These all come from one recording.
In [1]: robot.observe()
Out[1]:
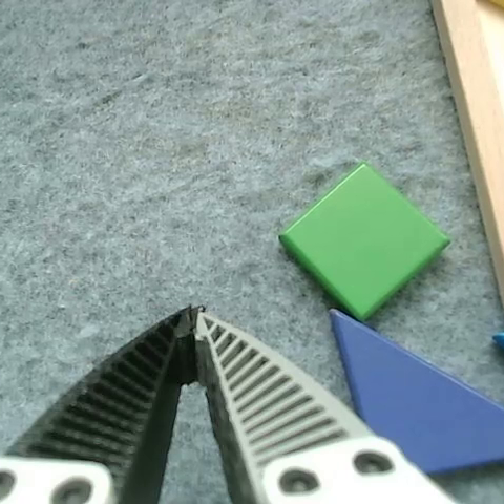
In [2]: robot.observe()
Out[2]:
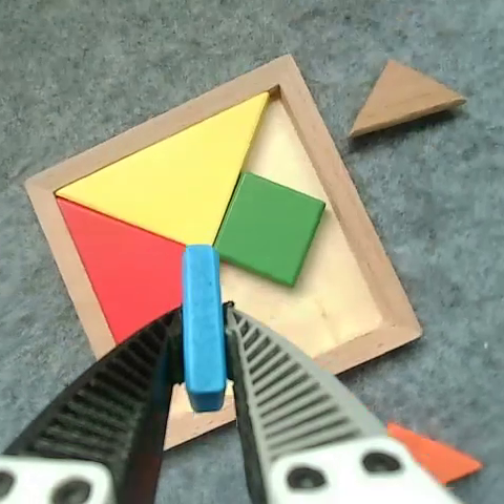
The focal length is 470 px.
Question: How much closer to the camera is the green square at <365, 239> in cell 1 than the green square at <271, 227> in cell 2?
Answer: 1.9 inches

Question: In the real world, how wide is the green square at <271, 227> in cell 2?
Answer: 1.4 inches

